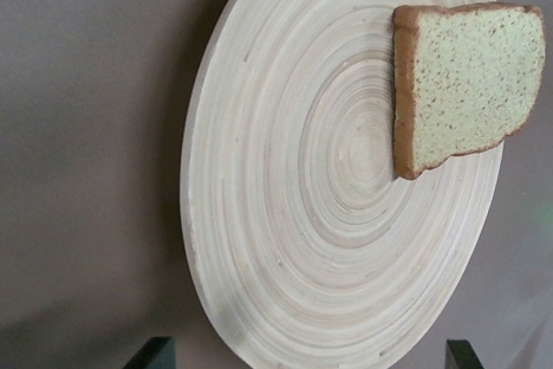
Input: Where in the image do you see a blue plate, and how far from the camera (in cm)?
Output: No blue plate in view, so I can't say.
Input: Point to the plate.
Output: (314, 183)
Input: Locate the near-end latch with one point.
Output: This image doesn't seem to have a near-end latch in it.
